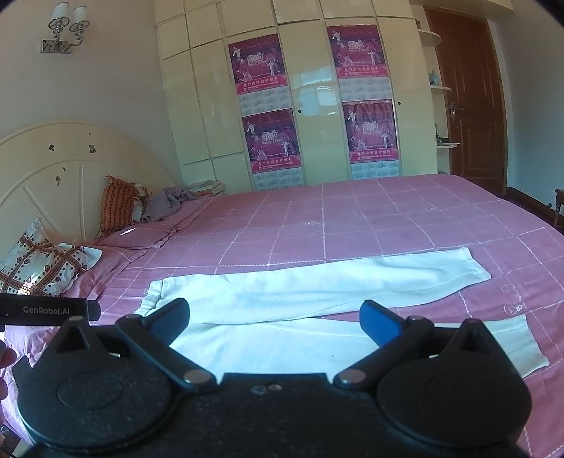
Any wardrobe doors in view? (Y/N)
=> Y
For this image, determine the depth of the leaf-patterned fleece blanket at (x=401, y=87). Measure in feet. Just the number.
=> Can't see any leaf-patterned fleece blanket
